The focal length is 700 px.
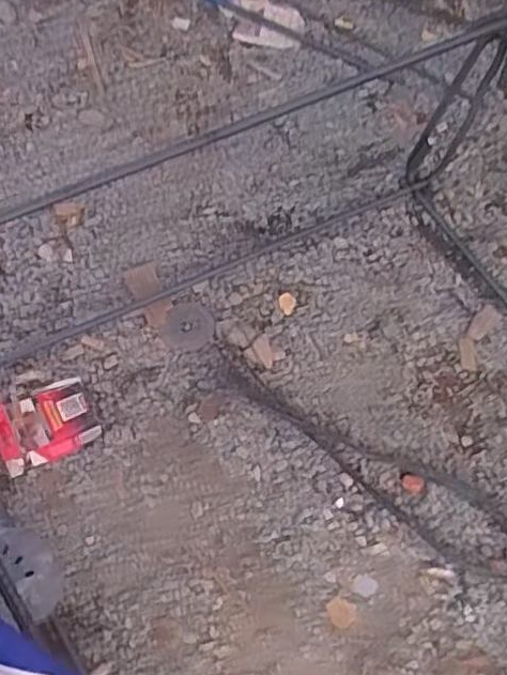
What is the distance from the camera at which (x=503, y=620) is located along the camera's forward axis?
2.465 feet

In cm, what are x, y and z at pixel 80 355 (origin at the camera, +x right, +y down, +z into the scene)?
(-20.3, 2.1, 80.7)

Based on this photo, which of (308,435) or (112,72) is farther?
(112,72)

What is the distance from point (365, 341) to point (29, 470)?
16.79 inches

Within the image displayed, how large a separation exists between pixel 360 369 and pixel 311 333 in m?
0.075

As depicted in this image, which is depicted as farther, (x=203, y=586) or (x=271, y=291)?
(x=271, y=291)

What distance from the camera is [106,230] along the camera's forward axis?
0.886 metres

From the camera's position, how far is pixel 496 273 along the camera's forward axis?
0.936m

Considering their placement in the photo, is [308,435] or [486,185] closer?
[308,435]

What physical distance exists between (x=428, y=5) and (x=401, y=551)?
0.849 m

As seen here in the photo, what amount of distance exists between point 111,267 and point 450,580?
533 mm

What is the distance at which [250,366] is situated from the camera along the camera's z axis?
834mm

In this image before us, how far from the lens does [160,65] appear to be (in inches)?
39.95

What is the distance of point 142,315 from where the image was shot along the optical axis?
0.840 m

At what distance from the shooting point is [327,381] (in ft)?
2.779

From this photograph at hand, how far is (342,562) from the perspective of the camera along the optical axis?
75.4cm

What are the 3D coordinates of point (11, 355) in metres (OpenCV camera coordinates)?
(-0.281, 0.021, 0.791)

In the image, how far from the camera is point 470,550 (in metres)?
0.776

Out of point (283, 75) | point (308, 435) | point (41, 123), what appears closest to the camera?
point (308, 435)

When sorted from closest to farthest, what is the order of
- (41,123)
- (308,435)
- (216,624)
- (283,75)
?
(216,624) < (308,435) < (41,123) < (283,75)

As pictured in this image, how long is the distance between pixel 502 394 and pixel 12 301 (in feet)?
1.983

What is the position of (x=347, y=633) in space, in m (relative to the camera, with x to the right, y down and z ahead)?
(0.097, 0.308, 0.725)

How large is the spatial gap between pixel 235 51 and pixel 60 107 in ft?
0.927
